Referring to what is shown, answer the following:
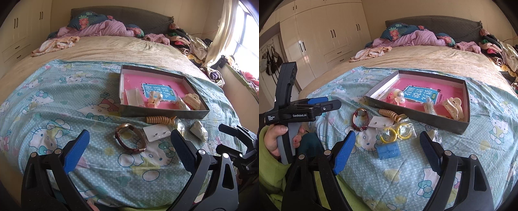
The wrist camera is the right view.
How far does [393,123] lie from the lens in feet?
0.81

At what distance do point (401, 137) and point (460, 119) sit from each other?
0.16m

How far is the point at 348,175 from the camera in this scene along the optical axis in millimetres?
183

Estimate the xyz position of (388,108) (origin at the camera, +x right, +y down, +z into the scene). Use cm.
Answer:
(0.3, 0.6, 27.2)

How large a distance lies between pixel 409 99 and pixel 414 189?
25.5 centimetres

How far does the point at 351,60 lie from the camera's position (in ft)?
3.54

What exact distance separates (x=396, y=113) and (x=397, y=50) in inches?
45.39

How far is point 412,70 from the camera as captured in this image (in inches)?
19.49

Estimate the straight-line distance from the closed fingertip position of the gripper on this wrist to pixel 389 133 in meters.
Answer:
0.09

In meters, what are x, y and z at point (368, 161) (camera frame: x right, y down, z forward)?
(-0.042, 0.119, 0.189)

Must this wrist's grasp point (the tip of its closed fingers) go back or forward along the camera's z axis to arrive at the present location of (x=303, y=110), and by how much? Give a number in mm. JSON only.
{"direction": "back", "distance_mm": 24}

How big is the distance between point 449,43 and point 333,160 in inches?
65.14

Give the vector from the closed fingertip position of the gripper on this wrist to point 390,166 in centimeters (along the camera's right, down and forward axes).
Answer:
(0.5, 8.4, 4.5)

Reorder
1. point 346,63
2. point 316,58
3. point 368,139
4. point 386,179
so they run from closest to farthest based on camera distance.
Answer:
point 386,179
point 368,139
point 346,63
point 316,58

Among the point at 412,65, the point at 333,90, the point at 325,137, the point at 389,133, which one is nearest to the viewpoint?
the point at 389,133

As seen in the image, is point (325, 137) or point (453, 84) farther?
point (453, 84)

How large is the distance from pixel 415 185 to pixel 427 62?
2.185ft

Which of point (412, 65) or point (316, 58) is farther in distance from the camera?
point (316, 58)

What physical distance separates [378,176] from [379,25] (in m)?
3.03

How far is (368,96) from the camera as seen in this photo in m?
0.30

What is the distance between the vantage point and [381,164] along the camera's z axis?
0.592 ft

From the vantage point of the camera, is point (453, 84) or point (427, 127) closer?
point (427, 127)

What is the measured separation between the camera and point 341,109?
0.34m

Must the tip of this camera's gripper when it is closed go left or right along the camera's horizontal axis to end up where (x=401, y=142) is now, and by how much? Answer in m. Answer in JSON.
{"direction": "right", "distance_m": 0.031}

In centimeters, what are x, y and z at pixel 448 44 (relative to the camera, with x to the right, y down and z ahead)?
(89.8, -90.7, 104.2)

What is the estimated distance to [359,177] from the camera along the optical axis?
171 millimetres

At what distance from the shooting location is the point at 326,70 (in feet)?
6.02
